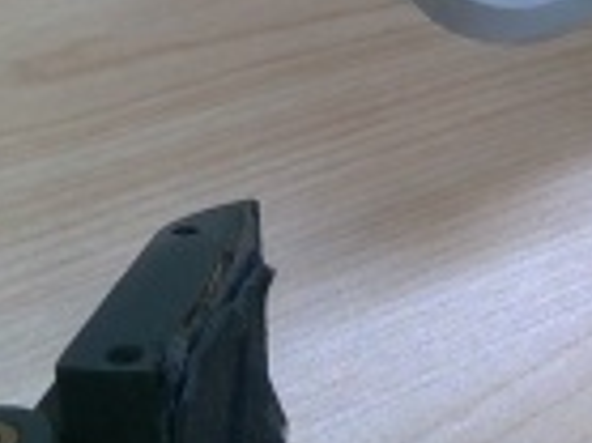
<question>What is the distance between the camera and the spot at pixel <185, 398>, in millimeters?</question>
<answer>76 millimeters</answer>
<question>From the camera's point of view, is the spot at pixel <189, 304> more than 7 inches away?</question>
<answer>no</answer>
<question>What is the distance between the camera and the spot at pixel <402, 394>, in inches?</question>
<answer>6.7 inches</answer>
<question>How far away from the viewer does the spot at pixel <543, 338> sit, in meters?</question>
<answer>0.177 meters</answer>
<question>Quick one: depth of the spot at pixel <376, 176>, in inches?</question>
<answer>7.5 inches</answer>
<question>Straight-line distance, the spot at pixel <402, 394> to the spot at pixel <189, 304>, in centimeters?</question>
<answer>9.5 centimeters</answer>
